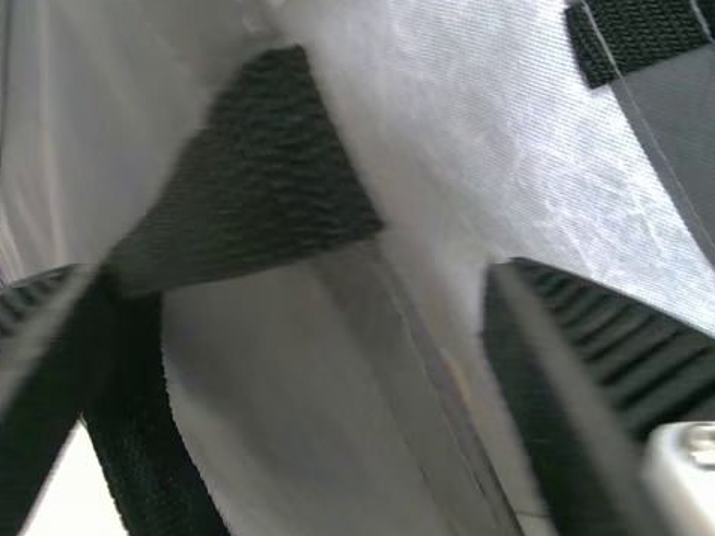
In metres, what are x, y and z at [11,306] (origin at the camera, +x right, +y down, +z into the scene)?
(-0.059, 0.007, 0.099)

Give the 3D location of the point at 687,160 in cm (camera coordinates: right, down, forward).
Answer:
(10.5, -3.4, 18.9)

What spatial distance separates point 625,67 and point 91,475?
40.3 centimetres

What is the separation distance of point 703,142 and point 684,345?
0.414 feet

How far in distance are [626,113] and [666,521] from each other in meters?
0.160

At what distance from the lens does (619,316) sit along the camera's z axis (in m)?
0.094

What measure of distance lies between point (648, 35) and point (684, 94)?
0.021 meters

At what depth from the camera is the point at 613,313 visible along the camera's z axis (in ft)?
0.312

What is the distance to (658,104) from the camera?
7.31 inches

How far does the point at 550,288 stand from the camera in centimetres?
10.3

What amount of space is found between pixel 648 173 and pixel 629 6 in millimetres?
53

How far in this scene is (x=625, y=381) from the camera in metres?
0.081

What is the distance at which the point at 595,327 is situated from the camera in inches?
3.63

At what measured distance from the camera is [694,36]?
6.82 inches

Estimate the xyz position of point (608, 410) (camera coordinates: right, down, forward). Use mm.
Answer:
(32, 18, 76)

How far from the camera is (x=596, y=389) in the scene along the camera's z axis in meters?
0.080

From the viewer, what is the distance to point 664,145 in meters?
0.190
